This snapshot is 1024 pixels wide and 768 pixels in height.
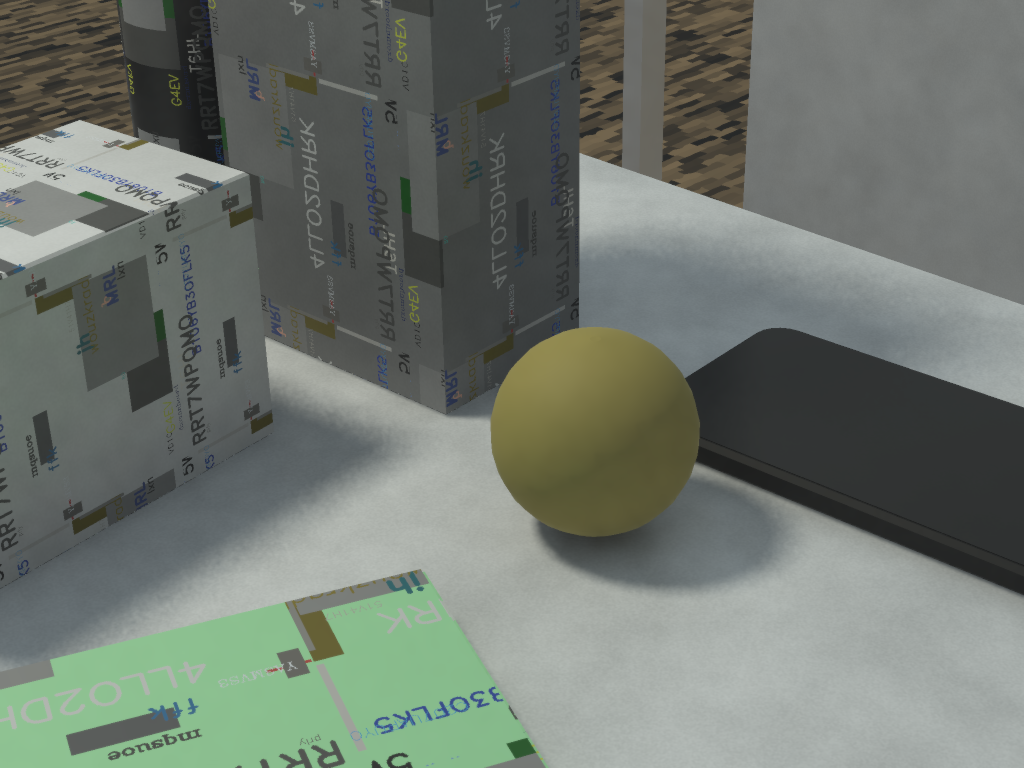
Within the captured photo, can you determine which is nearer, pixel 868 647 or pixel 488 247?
pixel 868 647

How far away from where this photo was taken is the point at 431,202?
0.479m

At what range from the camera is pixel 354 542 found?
45.4 cm

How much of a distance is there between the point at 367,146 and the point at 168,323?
0.257ft

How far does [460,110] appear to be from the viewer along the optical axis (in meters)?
0.473

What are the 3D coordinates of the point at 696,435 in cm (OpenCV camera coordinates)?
(4.7, 1.3, 43.9)

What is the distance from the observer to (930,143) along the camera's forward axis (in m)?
0.934

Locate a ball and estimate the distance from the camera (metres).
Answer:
[595,431], 0.421 metres

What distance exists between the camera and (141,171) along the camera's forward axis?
465mm

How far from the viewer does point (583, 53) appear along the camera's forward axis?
373.7 cm

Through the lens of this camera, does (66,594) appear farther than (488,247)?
No

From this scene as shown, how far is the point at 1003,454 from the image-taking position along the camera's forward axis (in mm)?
471

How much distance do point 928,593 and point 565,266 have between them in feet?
0.530

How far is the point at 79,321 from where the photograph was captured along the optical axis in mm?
432

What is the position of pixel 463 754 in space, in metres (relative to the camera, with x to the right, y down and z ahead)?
(-0.010, 0.077, 0.360)

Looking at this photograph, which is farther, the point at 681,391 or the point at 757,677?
the point at 681,391

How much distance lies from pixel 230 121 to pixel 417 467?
12.6 centimetres

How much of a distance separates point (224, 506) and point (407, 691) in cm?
11.2
